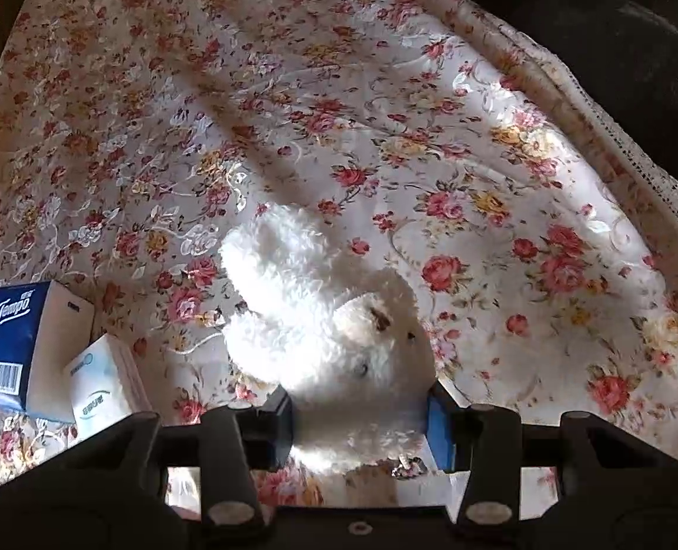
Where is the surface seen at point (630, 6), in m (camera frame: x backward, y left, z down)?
(-0.440, -0.411, -0.391)

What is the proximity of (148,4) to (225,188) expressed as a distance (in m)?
0.460

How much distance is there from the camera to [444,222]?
0.882 ft

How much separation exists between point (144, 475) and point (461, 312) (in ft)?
0.639

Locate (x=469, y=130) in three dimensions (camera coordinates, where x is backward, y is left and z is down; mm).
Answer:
(-327, -103, -116)

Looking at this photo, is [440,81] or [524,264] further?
[440,81]

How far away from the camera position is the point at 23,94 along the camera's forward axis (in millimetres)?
499

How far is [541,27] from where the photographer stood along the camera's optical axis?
46.3cm

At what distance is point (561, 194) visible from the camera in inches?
10.75

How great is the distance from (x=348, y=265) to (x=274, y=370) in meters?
0.042

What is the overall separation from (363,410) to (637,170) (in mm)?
399

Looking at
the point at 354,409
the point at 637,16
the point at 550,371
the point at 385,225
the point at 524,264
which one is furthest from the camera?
the point at 637,16

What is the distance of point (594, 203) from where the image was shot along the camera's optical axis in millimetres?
252

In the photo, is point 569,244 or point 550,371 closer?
point 550,371

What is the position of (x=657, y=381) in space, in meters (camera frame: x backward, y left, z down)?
(-0.180, -0.164, 0.055)

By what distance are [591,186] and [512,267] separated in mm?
88

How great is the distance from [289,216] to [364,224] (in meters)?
0.127

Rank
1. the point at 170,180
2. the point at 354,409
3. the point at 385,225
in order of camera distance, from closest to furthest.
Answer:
the point at 354,409
the point at 385,225
the point at 170,180

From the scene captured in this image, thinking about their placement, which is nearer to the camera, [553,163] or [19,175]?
[553,163]

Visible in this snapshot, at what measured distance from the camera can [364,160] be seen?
0.322m

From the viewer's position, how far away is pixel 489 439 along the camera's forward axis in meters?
0.079

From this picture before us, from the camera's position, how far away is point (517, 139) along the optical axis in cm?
31.5

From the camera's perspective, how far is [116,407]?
23.1 centimetres
